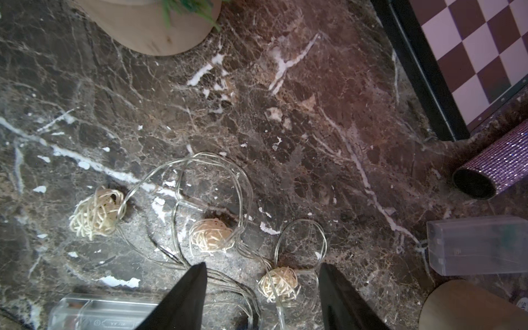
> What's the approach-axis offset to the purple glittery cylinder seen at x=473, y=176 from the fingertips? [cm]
10.5 centimeters from the fingertips.
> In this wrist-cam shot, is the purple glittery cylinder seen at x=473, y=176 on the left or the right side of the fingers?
Right, no doubt.
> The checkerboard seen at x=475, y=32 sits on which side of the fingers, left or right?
That's right.
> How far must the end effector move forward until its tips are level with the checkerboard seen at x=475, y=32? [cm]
Looks like 14.5 centimeters.
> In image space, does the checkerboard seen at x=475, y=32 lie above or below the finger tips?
The checkerboard seen at x=475, y=32 appears above the finger tips in the image.
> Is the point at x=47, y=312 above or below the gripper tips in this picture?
In the picture, the point at x=47, y=312 is below the gripper tips.
